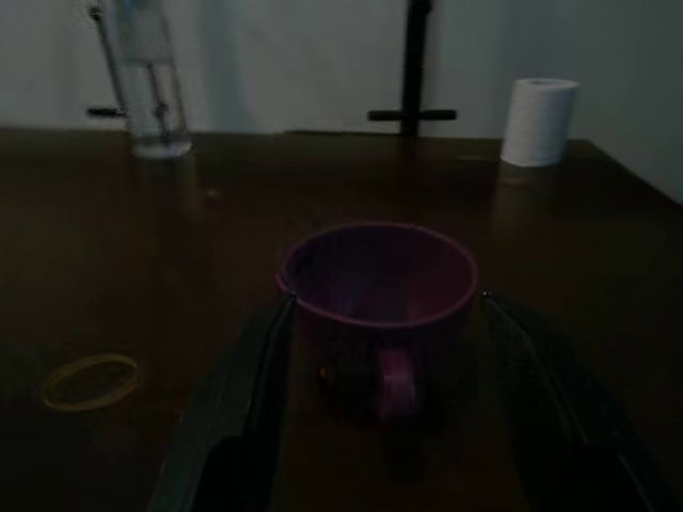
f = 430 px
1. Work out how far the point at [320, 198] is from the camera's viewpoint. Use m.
0.43 m
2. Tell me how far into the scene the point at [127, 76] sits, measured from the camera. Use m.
0.51 m
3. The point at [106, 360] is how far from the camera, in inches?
9 in
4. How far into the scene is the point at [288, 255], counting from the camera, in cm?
20 cm
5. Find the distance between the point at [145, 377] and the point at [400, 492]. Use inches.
5 in
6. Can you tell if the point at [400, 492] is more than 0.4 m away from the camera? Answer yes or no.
no
